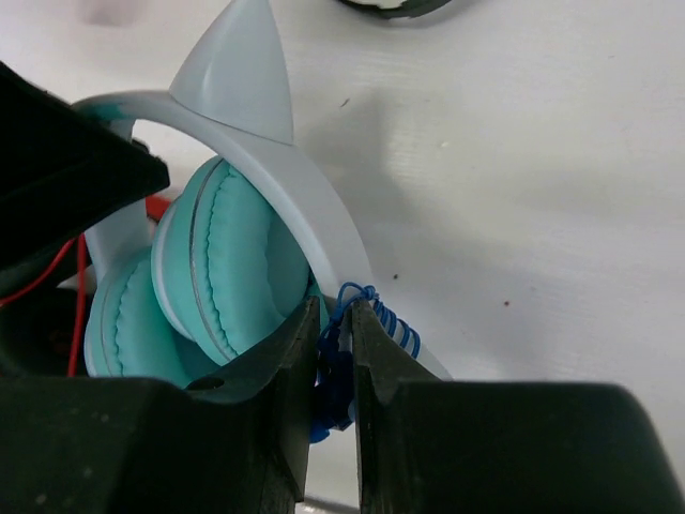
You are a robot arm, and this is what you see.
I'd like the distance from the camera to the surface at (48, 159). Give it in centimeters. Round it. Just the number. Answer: 14
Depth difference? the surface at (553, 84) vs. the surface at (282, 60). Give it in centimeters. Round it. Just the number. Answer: 10
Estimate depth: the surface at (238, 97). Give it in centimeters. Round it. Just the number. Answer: 14
